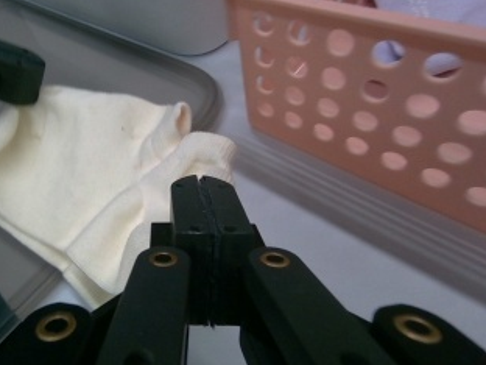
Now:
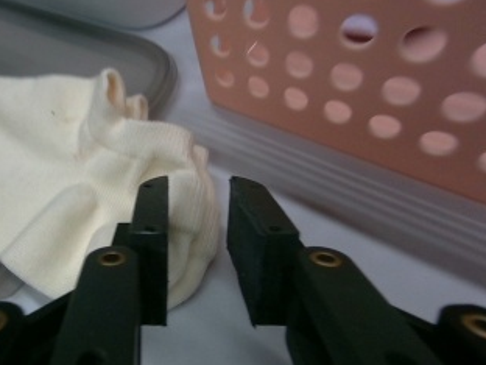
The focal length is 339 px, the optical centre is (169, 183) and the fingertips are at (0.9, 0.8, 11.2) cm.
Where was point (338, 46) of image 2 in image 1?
[359, 98]
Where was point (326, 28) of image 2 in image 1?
[350, 86]
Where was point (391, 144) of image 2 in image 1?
[399, 175]
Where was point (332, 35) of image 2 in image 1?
[355, 90]
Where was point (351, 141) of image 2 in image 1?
[367, 169]
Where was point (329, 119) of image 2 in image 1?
[350, 150]
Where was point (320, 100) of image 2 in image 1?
[343, 136]
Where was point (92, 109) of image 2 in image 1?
[158, 131]
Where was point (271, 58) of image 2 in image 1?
[306, 100]
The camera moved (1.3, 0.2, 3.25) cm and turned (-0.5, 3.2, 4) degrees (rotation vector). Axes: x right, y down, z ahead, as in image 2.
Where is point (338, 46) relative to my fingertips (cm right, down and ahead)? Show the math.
Same point in image 1: (359, 98)
Lens distortion: small
Without the rotation = (359, 98) rotated by (0.5, -3.2, -4) degrees = (329, 85)
Disparity in y = 85 - 46 = 39 px
Pixels from centre = 85 - 183 = -98 px
Depth = (focal length × move down - pixels from centre × move ahead) / disparity = (339 × 0.2 - (-98) × 3.25) / 39 = (67.8 - (-318.5)) / 39 = 386.3 / 39 = 9.9 cm
Right of the camera = (x - centre x) × depth / focal length = (338 - 169) × 9.9 / 339 = 4.9 cm
Down from the camera = (y - centre y) × depth / focal length = (46 - 183) × 9.9 / 339 = -4.0 cm
Offset = (right, down, depth) - fingertips = (4.9, -4.0, 9.9) - (0.9, 0.8, 11.2) = (4.0, -4.8, -1.3) cm
Between the fingers? no
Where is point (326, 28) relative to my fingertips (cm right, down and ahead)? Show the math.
Same point in image 1: (350, 86)
Lens distortion: small
Without the rotation = (350, 86) rotated by (0.5, -3.2, -4) degrees = (320, 74)
Disparity in y = 74 - 28 = 46 px
Pixels from centre = 74 - 183 = -109 px
Depth = (focal length × move down - pixels from centre × move ahead) / disparity = (339 × 0.2 - (-109) × 3.25) / 46 = (67.8 - (-354.25)) / 46 = 422.05 / 46 = 9.2 cm
Right of the camera = (x - centre x) × depth / focal length = (326 - 169) × 9.2 / 339 = 4.3 cm
Down from the camera = (y - centre y) × depth / focal length = (28 - 183) × 9.2 / 339 = -4.2 cm
Offset = (right, down, depth) - fingertips = (4.3, -4.2, 9.2) - (0.9, 0.8, 11.2) = (3.4, -5.0, -2.0) cm
Between the fingers? no
